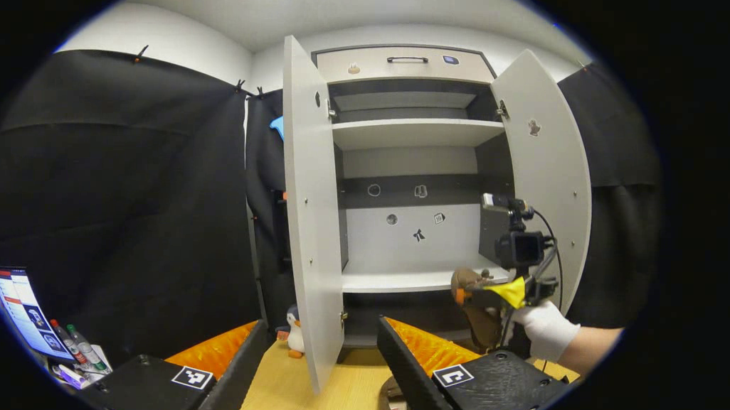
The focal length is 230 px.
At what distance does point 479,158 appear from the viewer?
0.75m

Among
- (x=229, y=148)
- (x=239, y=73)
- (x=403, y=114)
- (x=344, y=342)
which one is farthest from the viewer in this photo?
(x=239, y=73)

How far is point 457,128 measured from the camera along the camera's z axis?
566 mm

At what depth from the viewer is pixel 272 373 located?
0.45 metres

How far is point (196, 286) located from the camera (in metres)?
0.71

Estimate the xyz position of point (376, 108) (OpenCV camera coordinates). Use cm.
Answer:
(5.7, -41.8, 80.0)

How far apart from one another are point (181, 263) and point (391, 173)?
3.042 ft

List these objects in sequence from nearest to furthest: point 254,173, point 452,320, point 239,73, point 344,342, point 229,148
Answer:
point 344,342 < point 452,320 < point 229,148 < point 254,173 < point 239,73

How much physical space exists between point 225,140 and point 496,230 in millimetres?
1220

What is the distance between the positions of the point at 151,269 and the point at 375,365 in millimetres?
874

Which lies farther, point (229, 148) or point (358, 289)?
point (229, 148)

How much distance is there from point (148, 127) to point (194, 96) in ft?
0.98

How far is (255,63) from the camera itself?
5.124ft

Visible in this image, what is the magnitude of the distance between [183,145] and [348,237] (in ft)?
2.69

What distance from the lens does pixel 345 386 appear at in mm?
422

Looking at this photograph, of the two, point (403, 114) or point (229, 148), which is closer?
point (403, 114)

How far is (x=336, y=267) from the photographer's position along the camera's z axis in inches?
18.93

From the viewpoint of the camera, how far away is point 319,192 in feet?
1.29

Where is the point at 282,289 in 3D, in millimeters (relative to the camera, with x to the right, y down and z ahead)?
(-457, 545, 1146)

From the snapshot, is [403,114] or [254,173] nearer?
[403,114]

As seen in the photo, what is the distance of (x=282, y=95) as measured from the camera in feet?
3.66

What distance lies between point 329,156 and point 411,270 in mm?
460

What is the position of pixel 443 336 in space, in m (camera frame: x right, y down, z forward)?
(0.237, 0.398, 0.506)
